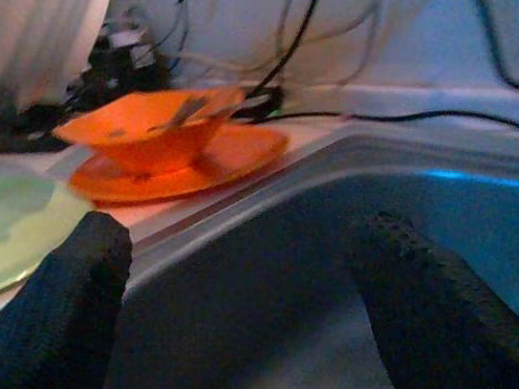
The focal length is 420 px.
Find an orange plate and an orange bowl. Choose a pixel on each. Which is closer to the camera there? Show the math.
Orange plate: at (240, 149), depth ~ 44.0 cm
Orange bowl: at (173, 147), depth ~ 39.5 cm
Comparison: 39.5 < 44.0
Answer: orange bowl
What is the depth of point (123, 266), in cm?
9.2
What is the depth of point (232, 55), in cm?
62.9
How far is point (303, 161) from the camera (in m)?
0.421
